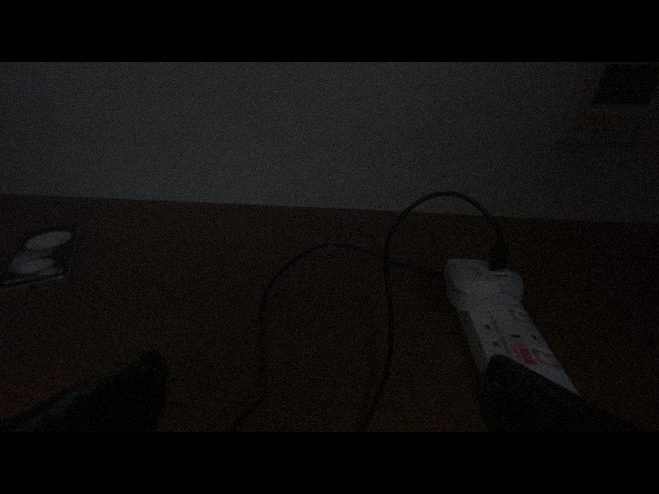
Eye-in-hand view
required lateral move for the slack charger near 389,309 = right
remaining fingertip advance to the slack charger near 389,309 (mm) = 245
